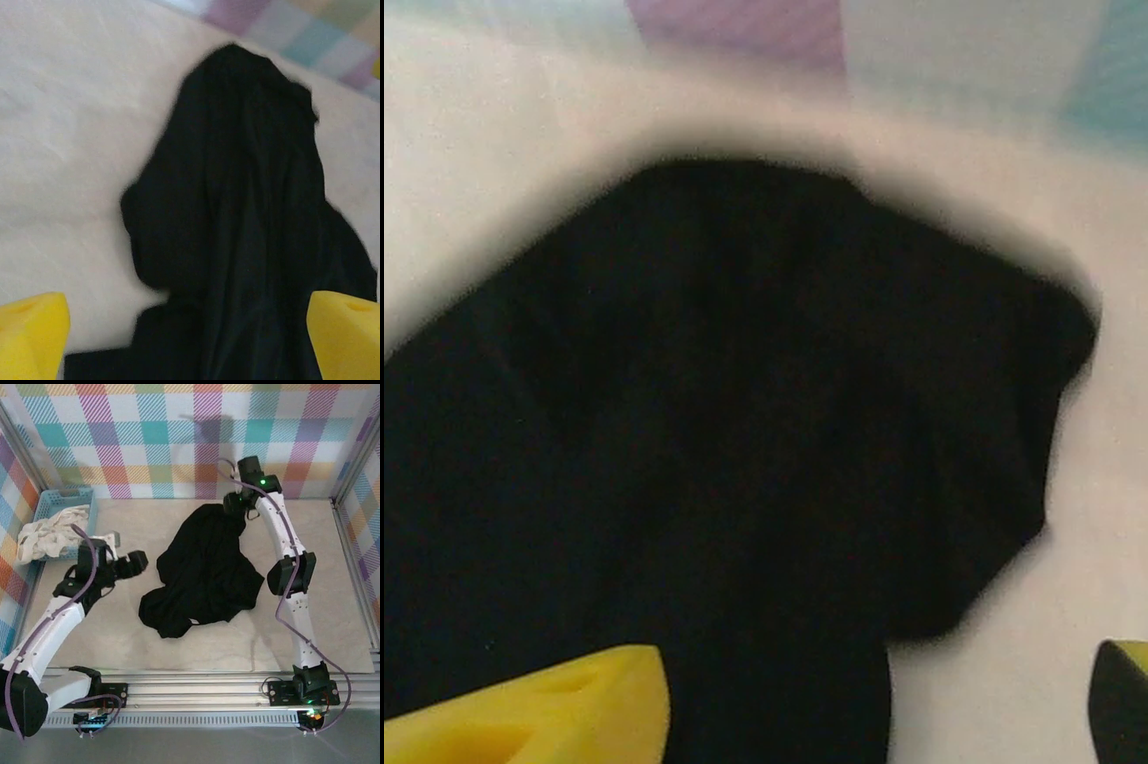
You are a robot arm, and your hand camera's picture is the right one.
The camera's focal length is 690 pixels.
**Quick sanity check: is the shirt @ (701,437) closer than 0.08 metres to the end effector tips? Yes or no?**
no

